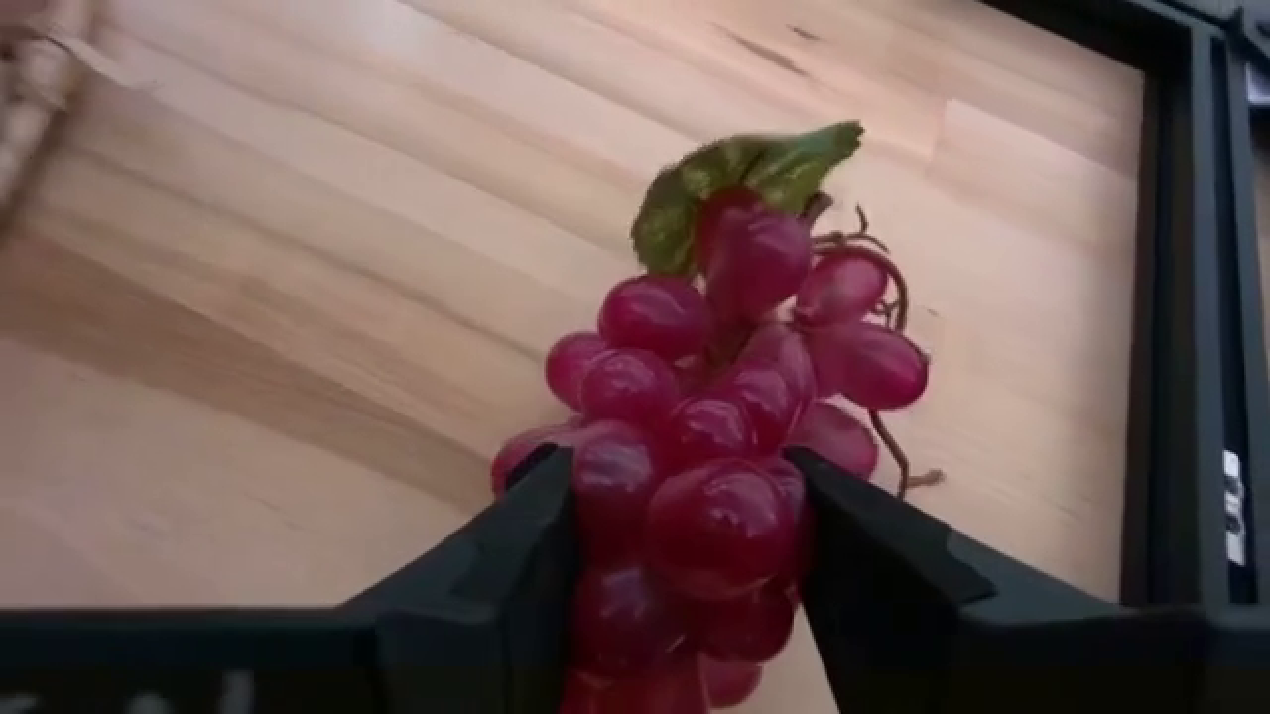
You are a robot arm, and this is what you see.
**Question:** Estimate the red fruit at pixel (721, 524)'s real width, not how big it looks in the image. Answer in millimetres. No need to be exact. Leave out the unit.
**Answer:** 20

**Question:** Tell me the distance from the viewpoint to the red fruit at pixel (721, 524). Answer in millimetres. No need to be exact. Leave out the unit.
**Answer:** 83

